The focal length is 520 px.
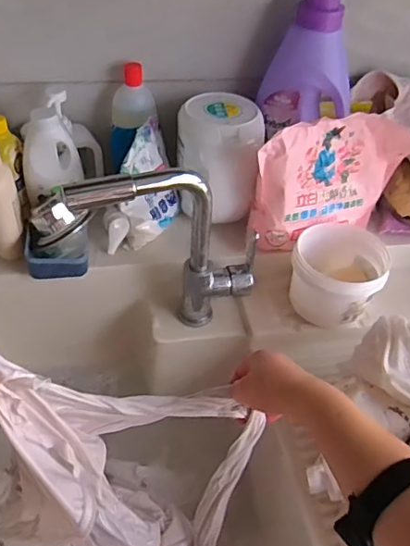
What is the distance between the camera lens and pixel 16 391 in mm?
469

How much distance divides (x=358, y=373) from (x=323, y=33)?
0.450 m

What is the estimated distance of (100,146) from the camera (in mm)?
817

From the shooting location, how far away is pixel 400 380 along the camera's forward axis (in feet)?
1.826

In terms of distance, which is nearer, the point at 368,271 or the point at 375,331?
the point at 375,331

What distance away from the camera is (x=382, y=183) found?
2.608 ft

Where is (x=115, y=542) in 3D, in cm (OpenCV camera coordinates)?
(-11.0, 33.0, 62.3)

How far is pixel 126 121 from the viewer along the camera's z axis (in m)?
0.780

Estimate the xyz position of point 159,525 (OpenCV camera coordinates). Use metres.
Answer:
(-0.059, 0.327, 0.663)

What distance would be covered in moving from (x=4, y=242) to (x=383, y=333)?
0.497 meters

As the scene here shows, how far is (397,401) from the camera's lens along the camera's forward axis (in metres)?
0.582

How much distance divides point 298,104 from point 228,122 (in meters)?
0.109

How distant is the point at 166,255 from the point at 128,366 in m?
0.183

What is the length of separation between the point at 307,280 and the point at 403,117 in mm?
352

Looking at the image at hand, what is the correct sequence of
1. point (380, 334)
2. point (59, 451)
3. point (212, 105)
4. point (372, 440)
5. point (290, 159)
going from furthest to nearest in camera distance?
point (212, 105), point (290, 159), point (380, 334), point (59, 451), point (372, 440)

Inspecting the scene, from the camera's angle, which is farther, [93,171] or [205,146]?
[93,171]

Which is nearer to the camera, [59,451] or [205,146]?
[59,451]

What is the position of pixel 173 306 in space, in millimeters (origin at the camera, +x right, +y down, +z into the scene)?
(-47, 50, 761)

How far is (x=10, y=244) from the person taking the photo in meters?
0.702

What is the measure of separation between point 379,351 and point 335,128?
0.969ft

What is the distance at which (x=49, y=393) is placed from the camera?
0.487 m

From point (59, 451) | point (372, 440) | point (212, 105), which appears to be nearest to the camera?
point (372, 440)

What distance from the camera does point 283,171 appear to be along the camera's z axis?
0.679 meters
